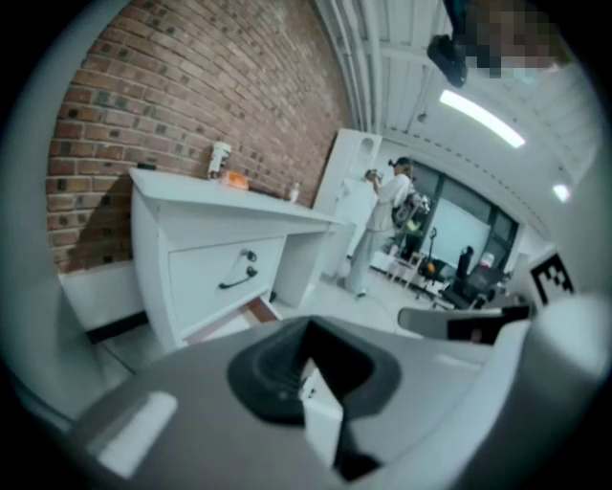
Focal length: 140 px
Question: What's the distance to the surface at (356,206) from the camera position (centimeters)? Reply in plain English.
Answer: The distance from the camera to the surface at (356,206) is 254 centimeters.

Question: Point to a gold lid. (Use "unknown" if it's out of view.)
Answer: unknown

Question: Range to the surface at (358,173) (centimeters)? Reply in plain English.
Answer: From the viewpoint of this photo, the surface at (358,173) is 160 centimeters away.

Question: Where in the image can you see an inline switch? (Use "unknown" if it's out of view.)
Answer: unknown

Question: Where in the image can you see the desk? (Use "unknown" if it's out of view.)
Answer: (215,250)

